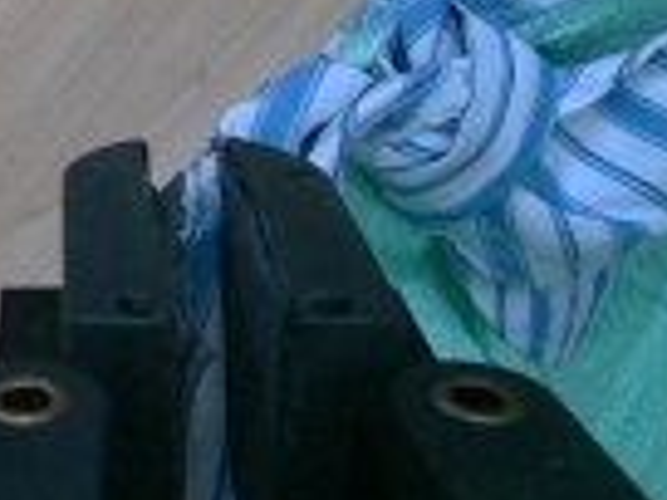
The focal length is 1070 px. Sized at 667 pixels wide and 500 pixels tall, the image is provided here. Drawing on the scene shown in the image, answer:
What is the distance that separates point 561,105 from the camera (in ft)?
0.434

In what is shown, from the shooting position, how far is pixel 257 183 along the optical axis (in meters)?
0.094

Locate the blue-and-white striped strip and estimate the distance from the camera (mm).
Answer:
(507, 110), 118 mm

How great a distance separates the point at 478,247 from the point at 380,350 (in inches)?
2.38

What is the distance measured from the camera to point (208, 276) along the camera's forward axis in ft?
0.326

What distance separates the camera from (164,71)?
0.870 ft

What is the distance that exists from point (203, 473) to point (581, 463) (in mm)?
35

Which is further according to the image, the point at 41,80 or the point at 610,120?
the point at 41,80

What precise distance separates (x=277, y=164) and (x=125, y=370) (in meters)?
0.030

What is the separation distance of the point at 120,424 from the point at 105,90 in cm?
19.6

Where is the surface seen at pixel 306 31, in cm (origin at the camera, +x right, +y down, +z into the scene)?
(-0.7, -5.5, 27.4)

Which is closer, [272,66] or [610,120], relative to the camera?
[610,120]

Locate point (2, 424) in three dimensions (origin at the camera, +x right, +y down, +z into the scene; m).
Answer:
(-0.021, 0.011, 0.066)

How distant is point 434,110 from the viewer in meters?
0.115

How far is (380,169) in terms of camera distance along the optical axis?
0.392ft

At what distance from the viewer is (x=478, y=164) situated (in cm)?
12.0

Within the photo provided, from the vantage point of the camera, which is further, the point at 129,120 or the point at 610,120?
the point at 129,120

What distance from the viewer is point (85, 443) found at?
0.066 metres
